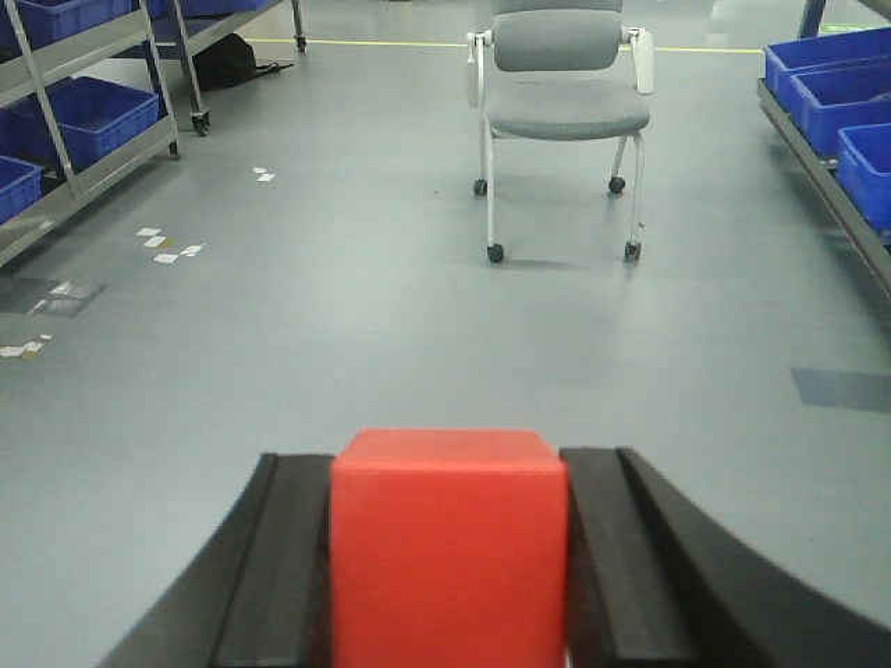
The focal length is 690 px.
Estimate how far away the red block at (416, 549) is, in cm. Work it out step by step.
Physical size ≈ 3.2 cm
Opposite edges: (330, 549), (565, 549)
Size in the image = 565 − 330 = 235 px
Distance = focal length × physical size ÷ size in the image = 690 × 3.2 ÷ 235 = 9.4 cm
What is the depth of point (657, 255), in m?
2.051
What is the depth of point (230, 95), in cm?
341.8
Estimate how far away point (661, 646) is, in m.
0.077
